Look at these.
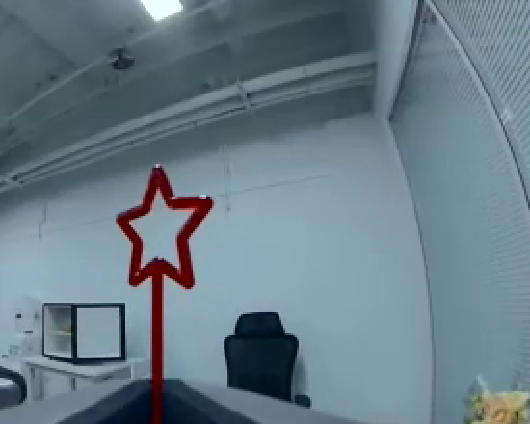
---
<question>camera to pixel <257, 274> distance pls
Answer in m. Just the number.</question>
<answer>2.41</answer>
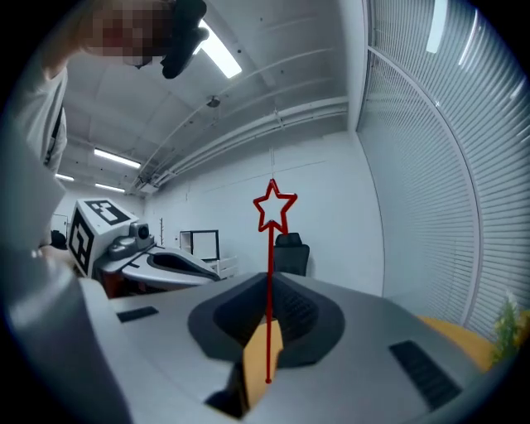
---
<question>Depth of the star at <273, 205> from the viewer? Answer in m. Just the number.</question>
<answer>2.01</answer>
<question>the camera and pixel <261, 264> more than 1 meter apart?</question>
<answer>Yes.</answer>
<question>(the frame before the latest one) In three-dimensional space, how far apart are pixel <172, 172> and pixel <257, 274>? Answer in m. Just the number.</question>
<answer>1.32</answer>
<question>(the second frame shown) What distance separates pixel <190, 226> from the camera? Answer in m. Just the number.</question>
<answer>2.80</answer>
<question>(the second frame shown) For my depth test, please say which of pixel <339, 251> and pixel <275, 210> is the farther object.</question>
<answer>pixel <275, 210></answer>
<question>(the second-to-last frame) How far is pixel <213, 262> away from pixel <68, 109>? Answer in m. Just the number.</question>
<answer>2.38</answer>
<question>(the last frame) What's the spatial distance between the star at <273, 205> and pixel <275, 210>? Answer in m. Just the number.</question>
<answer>0.09</answer>
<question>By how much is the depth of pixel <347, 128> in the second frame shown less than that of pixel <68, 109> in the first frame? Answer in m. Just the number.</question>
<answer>1.06</answer>
